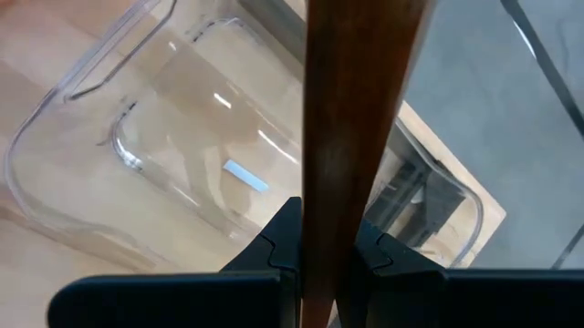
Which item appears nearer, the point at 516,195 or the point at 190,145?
the point at 190,145

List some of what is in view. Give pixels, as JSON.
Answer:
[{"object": "clear bin", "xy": [165, 155]}]

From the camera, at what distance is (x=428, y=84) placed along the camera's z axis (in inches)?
52.37

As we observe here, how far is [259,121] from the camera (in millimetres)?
257

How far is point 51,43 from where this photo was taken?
7.92 inches

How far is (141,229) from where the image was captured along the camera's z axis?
0.808 feet

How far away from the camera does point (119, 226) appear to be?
9.46 inches

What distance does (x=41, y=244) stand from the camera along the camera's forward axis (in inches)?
8.89

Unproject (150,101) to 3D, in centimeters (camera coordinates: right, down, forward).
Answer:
(-10.8, -4.7, 22.8)

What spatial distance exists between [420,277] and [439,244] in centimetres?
32.6

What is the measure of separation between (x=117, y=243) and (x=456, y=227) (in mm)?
341

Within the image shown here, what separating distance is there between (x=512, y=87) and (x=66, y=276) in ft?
6.17

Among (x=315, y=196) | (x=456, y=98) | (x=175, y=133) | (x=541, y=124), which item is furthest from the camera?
(x=541, y=124)

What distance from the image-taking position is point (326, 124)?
52 millimetres

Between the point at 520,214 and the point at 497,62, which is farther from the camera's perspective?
the point at 520,214

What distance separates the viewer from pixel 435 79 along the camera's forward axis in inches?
52.76

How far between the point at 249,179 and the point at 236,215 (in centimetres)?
3.6

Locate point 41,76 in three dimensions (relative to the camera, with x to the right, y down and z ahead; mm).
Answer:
(-172, -60, 203)
